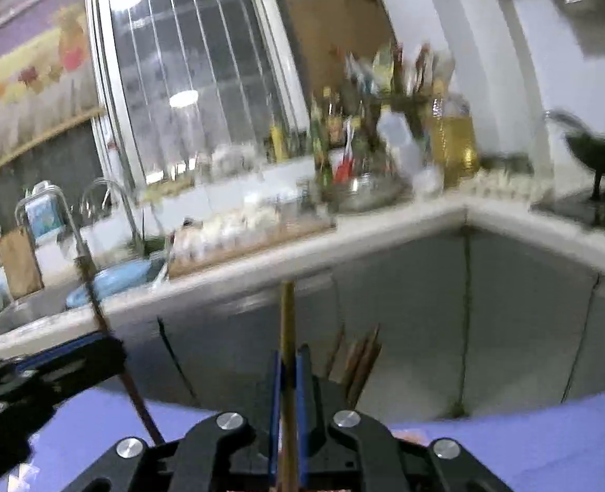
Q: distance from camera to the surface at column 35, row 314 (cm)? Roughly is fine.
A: 70 centimetres
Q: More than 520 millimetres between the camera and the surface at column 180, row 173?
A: Yes
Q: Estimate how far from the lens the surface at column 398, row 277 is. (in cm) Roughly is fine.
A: 71 centimetres
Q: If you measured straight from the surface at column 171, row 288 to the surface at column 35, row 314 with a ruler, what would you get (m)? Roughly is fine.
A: 0.55 metres
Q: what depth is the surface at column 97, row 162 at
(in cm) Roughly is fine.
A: 103 centimetres
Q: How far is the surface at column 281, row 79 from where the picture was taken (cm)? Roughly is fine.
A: 113 centimetres
